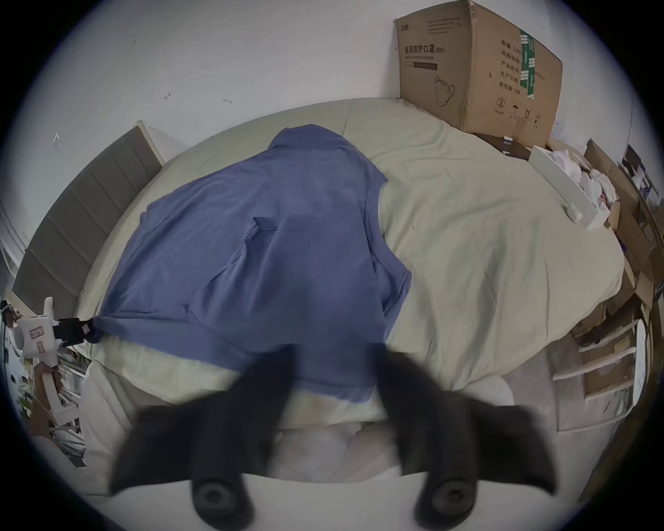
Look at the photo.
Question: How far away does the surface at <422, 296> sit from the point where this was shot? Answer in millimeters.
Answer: 183 mm

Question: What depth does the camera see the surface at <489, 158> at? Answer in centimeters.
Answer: 33.3 cm

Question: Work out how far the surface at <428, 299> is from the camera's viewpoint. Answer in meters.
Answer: 0.180 m

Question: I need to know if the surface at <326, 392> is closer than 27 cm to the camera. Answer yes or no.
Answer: yes

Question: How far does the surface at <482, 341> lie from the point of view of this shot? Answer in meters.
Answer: 0.146 m

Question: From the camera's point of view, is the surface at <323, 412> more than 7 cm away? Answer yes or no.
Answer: yes

